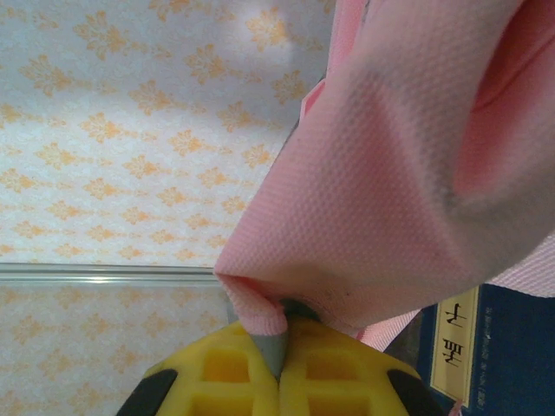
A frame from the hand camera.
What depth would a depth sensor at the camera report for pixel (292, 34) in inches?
The camera is 17.2 inches from pixel (292, 34).
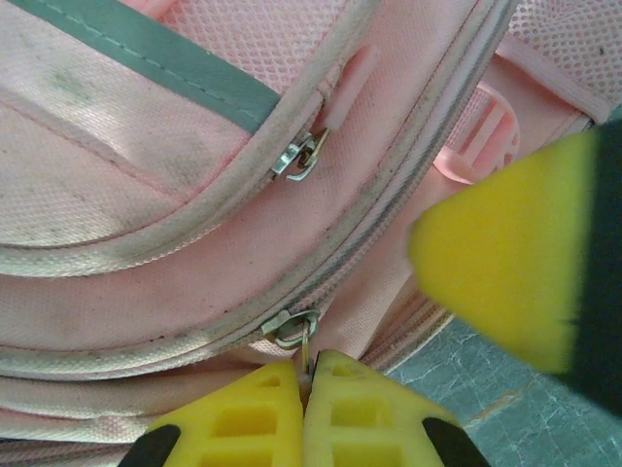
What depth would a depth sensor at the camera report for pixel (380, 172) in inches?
The camera is 3.3 inches from pixel (380, 172).
